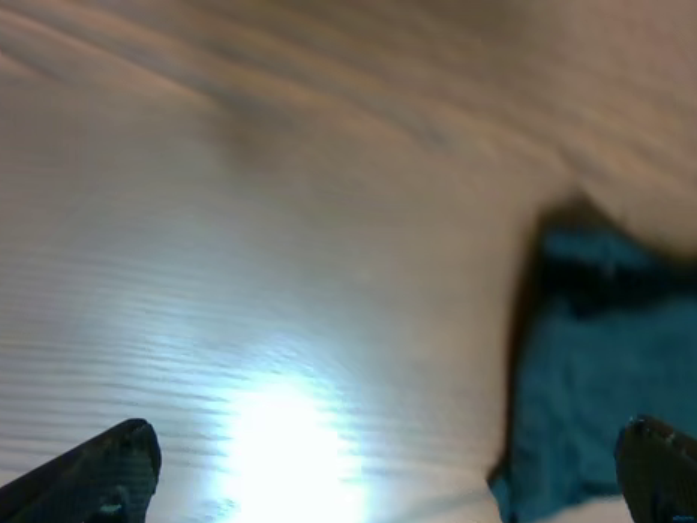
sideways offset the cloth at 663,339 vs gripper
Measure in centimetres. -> right 15.3
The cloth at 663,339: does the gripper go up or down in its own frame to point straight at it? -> down
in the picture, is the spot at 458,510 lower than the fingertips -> yes
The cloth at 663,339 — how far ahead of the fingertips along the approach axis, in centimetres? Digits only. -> 15.4
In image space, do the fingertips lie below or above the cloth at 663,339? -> below
